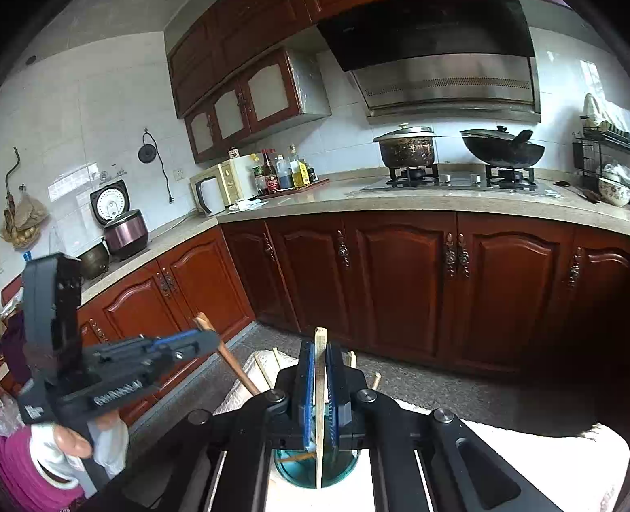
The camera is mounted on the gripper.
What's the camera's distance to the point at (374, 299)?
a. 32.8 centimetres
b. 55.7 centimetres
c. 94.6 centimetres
c
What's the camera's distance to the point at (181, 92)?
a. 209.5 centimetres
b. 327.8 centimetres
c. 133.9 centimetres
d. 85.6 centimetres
c
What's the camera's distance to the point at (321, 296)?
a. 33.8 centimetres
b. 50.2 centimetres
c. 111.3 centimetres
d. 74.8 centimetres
c
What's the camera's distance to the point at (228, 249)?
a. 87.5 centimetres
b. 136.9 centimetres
b
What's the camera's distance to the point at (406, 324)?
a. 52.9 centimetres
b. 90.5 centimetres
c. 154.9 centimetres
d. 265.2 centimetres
b
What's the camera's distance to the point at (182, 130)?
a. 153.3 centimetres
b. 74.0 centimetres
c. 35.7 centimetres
a
